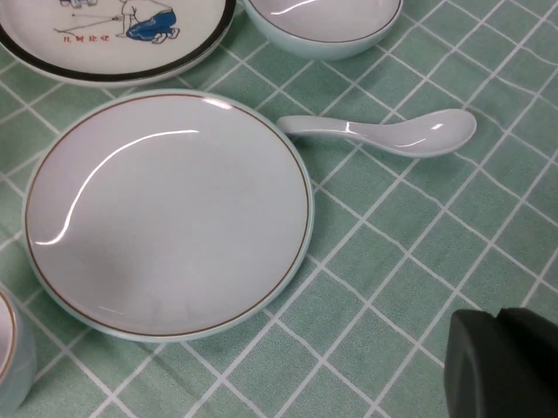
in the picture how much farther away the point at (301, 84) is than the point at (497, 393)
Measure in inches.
13.3

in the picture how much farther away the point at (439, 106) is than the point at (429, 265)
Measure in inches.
2.7

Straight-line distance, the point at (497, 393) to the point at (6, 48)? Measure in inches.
15.7

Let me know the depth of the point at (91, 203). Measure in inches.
13.5

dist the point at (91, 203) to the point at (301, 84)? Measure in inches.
7.3

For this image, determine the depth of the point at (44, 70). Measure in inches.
14.7

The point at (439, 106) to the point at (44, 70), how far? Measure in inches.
11.7

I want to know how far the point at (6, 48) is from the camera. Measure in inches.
14.9

